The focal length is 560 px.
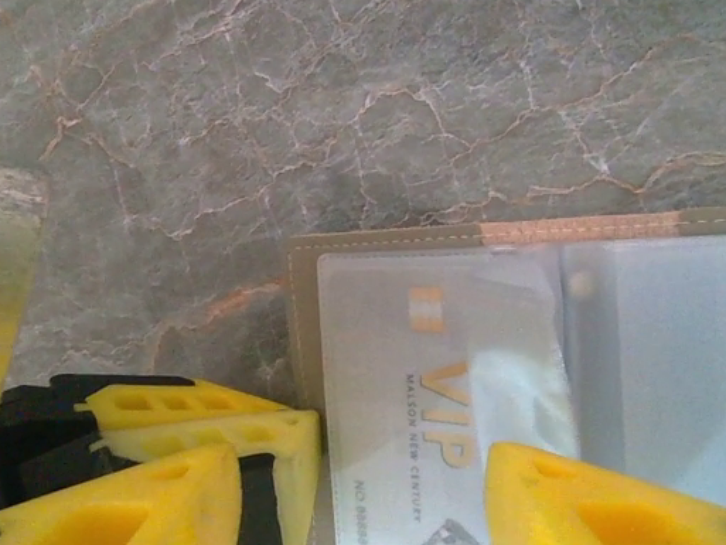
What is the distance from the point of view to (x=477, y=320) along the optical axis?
5.10 inches

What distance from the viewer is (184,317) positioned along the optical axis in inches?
7.49

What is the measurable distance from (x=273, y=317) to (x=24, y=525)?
0.357 feet

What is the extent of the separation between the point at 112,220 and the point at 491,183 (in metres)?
0.142

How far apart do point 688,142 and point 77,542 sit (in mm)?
134

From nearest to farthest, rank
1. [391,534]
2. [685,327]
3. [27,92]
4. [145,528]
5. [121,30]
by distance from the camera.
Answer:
[145,528]
[685,327]
[391,534]
[121,30]
[27,92]

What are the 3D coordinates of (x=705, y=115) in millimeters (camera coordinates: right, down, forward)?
(73, -34, 117)

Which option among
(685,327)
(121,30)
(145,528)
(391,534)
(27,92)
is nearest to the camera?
(145,528)

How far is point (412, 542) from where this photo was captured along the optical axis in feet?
0.473

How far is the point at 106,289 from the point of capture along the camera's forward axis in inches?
8.17

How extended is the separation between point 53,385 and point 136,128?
0.098m

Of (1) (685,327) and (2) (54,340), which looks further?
(2) (54,340)

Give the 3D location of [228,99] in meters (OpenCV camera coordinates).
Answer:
(-0.043, -0.055, 0.176)

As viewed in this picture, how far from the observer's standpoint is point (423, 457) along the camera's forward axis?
0.458 feet

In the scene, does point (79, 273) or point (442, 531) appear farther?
point (79, 273)

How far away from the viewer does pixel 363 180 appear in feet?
0.511

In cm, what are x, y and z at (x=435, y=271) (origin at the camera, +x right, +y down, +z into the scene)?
(1.7, 0.0, 13.4)

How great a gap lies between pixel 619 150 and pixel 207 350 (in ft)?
0.451

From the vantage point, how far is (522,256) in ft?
0.440

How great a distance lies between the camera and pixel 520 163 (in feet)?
0.445

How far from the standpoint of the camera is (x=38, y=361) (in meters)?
0.230

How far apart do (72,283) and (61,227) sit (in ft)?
0.076

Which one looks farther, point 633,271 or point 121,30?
point 121,30
